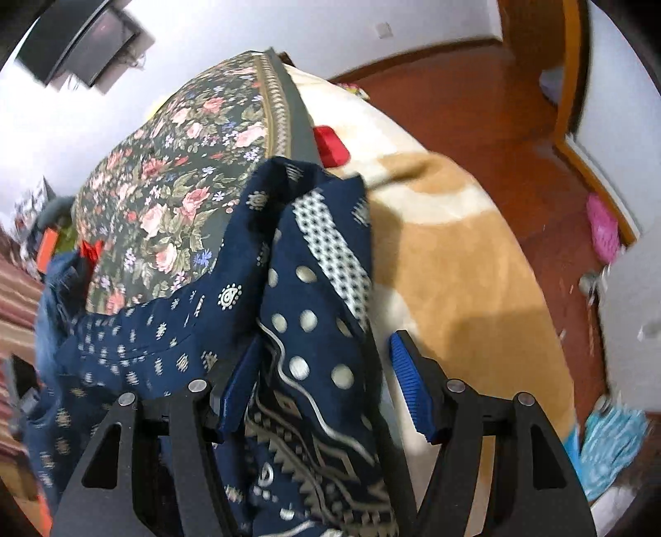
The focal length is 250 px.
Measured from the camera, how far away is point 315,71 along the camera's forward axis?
3.487 ft

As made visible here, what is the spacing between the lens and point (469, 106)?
77.5cm

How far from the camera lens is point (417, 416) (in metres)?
0.073

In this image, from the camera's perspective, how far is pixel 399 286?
0.390ft

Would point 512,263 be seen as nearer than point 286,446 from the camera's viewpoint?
No

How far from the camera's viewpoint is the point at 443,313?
0.354 ft

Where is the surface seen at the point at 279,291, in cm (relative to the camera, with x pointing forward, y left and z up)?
(10.4, 1.8, -0.8)

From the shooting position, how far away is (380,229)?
0.135m

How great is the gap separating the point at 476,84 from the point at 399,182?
1.287m

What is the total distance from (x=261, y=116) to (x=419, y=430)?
0.410m

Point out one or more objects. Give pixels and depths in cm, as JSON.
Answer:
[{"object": "floral bedspread", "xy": [173, 174], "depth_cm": 29.7}, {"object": "reddish wooden floor", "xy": [488, 108], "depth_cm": 73.6}]

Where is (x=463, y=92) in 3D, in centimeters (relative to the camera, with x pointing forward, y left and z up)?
(81.3, -64.4, 82.6)

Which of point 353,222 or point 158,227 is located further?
point 158,227

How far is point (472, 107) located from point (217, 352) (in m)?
1.203

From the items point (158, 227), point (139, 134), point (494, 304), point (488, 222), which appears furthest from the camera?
point (139, 134)

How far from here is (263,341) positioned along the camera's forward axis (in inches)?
4.22

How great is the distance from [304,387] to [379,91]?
1.348 meters

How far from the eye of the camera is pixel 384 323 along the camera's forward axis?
11.3 cm
